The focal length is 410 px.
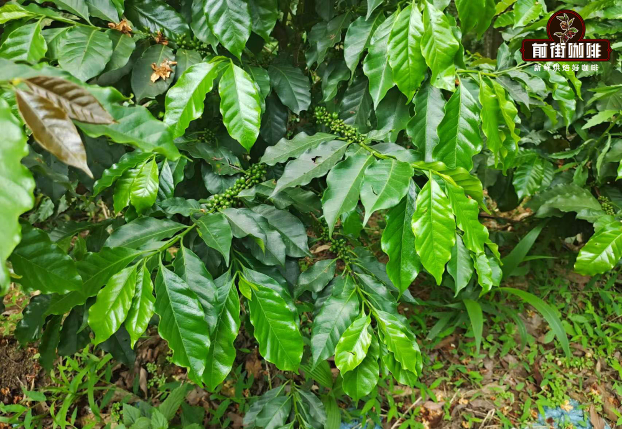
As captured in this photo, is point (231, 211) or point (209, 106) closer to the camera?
point (231, 211)

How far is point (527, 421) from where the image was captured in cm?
170

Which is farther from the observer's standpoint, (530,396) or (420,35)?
(530,396)

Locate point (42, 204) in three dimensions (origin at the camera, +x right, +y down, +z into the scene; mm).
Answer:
(-1488, -55, 2271)

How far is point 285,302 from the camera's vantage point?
34.4 inches

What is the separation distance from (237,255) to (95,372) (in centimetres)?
120

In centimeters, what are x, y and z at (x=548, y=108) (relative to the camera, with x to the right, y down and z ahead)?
(67, -30, 115)

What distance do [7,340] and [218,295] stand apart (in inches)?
67.7

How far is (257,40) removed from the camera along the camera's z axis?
1.12 m

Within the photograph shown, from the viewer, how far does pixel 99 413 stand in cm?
162

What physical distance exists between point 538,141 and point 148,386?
2104 millimetres

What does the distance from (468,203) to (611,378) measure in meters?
1.69

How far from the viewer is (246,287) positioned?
0.86 metres

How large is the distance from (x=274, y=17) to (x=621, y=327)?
7.09 ft

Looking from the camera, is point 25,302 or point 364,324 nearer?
point 364,324

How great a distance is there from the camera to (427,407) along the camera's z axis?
1.75 metres

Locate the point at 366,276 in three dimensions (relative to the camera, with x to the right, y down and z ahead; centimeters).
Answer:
(14, 15, 103)

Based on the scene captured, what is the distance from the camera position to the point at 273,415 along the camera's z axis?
4.21ft

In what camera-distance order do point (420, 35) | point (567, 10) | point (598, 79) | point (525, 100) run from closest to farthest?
point (420, 35) → point (525, 100) → point (567, 10) → point (598, 79)

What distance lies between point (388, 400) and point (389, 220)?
1241 millimetres

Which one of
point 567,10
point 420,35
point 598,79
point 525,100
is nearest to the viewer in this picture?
point 420,35

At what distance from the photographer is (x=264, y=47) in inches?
53.5

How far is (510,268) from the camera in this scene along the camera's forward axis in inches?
80.2
